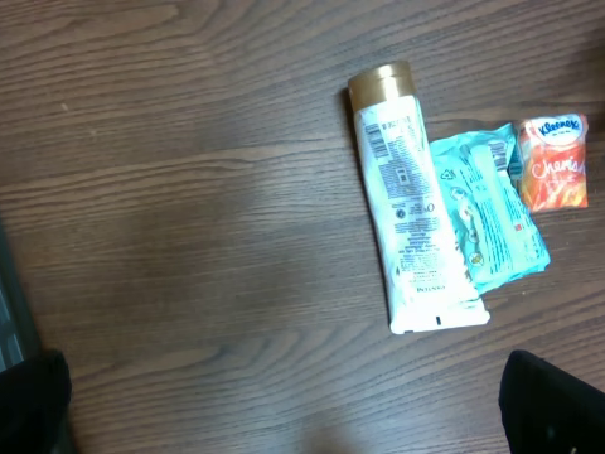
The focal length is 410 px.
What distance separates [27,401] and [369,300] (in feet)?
0.991

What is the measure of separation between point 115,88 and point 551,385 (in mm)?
347

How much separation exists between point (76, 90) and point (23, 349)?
20.8 centimetres

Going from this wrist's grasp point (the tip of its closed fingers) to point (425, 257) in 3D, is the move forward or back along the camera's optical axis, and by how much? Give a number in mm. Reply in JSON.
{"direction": "forward", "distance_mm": 225}

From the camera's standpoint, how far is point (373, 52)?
13.38 inches

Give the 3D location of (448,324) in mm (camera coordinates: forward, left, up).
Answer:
(335, -116, -79)

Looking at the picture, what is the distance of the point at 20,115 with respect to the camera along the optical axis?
0.319 meters

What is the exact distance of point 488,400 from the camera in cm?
9.3

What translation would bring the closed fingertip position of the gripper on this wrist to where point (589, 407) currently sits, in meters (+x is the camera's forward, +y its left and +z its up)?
(-0.027, -0.053, 0.005)

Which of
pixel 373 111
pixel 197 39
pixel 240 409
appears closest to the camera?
pixel 373 111

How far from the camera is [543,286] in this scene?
0.368 metres

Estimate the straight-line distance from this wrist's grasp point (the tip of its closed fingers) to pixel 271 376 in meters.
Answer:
0.276

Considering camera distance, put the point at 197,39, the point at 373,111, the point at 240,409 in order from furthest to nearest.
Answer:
1. the point at 240,409
2. the point at 197,39
3. the point at 373,111

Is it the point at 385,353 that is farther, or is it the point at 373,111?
the point at 385,353

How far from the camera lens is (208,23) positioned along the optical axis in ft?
1.072

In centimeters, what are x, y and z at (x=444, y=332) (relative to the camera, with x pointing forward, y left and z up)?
(36.3, -12.3, -9.2)

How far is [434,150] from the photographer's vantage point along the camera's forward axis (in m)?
0.337

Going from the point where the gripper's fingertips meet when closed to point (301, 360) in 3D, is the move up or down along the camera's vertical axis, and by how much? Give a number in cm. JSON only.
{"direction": "down", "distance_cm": 8.1}

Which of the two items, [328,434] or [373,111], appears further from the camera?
[328,434]

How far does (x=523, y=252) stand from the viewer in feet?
1.085

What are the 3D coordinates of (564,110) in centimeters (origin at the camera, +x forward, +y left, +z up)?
(35.7, -22.0, 9.9)

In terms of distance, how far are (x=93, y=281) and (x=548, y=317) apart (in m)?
0.395

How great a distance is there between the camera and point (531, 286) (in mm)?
367

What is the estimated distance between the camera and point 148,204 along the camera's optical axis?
0.333 meters

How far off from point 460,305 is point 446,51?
0.682ft

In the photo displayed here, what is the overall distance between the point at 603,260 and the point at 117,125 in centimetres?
43.0

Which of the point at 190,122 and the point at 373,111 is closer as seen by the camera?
the point at 373,111
